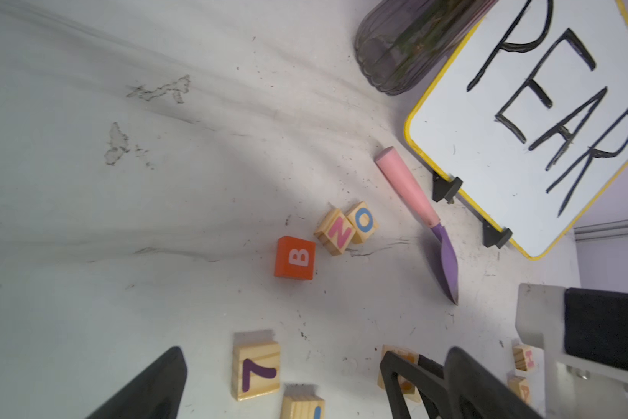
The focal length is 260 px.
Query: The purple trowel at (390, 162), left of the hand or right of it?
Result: right
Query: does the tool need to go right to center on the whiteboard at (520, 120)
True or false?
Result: true
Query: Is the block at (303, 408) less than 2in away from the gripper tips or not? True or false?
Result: false
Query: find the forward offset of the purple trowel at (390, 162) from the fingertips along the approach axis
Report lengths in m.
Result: 0.227
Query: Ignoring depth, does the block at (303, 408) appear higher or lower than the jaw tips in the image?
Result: lower
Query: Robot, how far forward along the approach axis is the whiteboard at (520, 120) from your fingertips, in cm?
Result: 29.9
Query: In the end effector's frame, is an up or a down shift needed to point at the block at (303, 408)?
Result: down
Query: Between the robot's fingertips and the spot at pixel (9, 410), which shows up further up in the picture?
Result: the robot's fingertips
